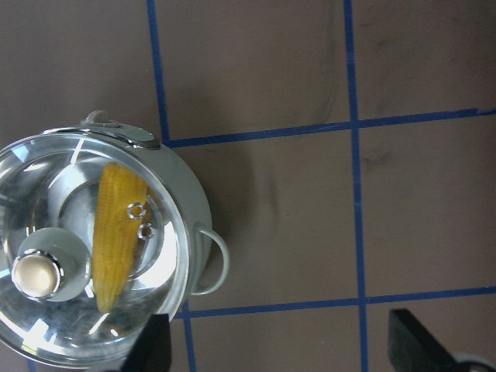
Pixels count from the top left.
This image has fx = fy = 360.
Calculate the gripper-frame translation, excluding approach, that aligns the gripper with the lid at column 62, row 194. (Unit: mm) Positive means left and down.

(237, -24)

Forward gap along the gripper's axis between gripper tips and the lid at column 62, row 194? (Unit: mm)

272

